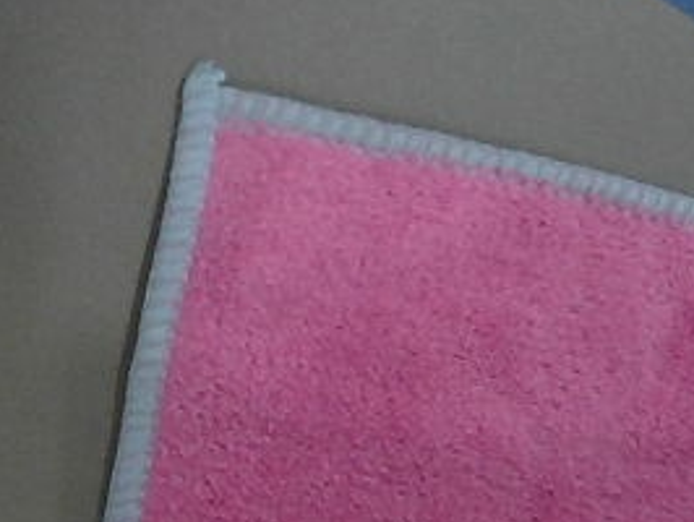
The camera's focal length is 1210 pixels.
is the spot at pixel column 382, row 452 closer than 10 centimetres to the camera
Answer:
No
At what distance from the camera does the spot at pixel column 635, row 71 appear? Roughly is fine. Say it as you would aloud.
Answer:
Twenty-five centimetres
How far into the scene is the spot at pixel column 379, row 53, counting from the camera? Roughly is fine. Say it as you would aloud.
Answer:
Twenty-two centimetres
